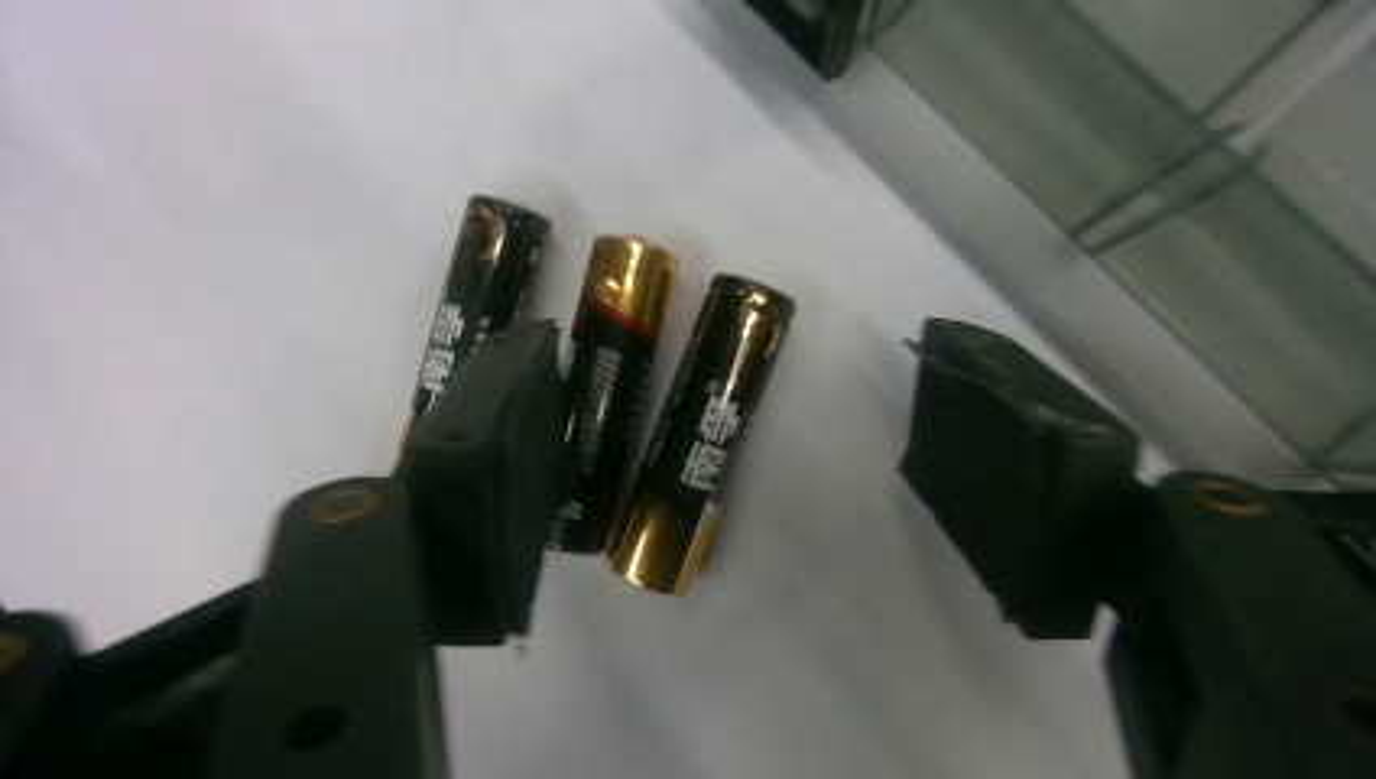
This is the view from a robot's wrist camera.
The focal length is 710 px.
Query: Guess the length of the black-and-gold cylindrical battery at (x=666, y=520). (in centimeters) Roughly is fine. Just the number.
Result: 5
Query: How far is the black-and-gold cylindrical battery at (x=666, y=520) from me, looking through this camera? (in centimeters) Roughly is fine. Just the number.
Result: 11
